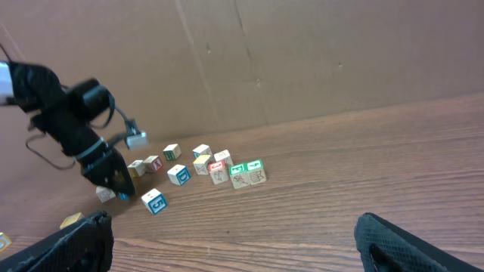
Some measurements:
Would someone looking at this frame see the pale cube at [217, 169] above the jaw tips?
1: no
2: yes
2
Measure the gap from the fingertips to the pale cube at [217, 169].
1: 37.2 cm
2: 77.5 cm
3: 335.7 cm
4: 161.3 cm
1
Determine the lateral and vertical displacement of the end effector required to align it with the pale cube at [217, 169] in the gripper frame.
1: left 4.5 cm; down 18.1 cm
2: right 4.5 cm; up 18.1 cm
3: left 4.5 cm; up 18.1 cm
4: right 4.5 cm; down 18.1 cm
1
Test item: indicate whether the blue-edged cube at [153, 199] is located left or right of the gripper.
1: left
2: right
1
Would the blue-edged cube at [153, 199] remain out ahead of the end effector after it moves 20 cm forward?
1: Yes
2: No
1
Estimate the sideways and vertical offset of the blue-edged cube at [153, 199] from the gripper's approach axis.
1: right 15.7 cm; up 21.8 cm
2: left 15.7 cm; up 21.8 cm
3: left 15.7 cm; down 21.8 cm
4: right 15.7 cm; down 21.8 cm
3
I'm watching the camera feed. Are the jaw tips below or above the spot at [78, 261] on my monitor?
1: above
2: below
1
